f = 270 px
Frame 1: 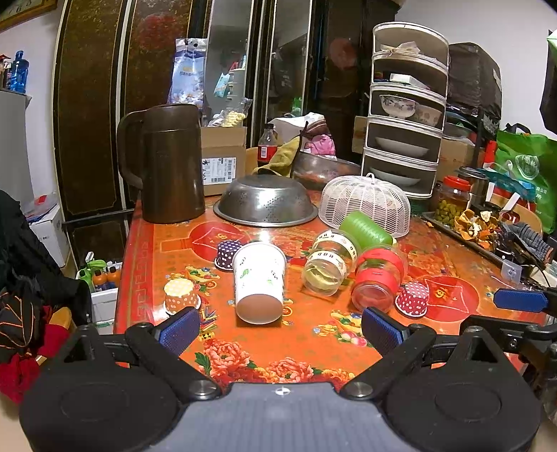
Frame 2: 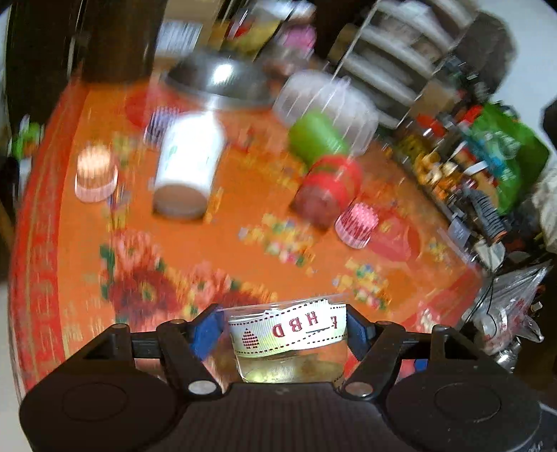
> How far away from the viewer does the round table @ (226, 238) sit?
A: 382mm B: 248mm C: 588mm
B
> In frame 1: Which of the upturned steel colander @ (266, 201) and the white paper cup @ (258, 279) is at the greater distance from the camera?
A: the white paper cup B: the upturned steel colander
B
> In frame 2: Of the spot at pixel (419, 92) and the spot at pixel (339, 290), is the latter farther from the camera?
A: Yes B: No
B
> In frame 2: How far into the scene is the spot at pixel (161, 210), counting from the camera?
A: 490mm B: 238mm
B
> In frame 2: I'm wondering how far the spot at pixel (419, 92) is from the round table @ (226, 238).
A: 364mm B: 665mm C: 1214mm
B
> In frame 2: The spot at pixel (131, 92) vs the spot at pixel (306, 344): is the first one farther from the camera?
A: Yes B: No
A
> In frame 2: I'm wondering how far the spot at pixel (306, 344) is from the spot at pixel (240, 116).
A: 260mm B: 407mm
B
